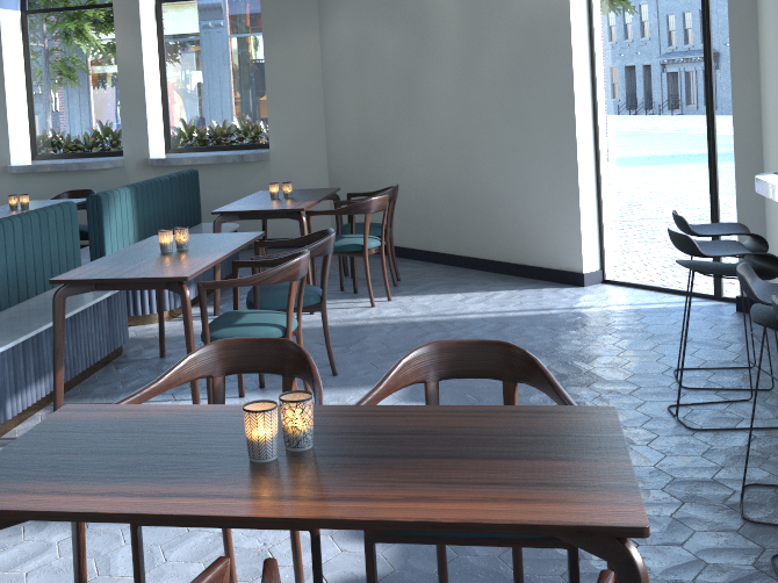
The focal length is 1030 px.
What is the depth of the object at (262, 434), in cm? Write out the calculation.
Endpoints: (261, 399), (261, 462)
Physical size ≈ 14.0 cm
Apparent size = 462 − 399 = 63 px
Depth = focal length × physical size / apparent size = 1030 × 14.0 / 63 = 228.9 cm
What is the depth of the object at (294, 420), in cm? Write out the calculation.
Endpoints: (296, 390), (296, 451)
Physical size ≈ 13.9 cm
Apparent size = 451 − 390 = 61 px
Depth = focal length × physical size / apparent size = 1030 × 13.9 / 61 = 234.7 cm
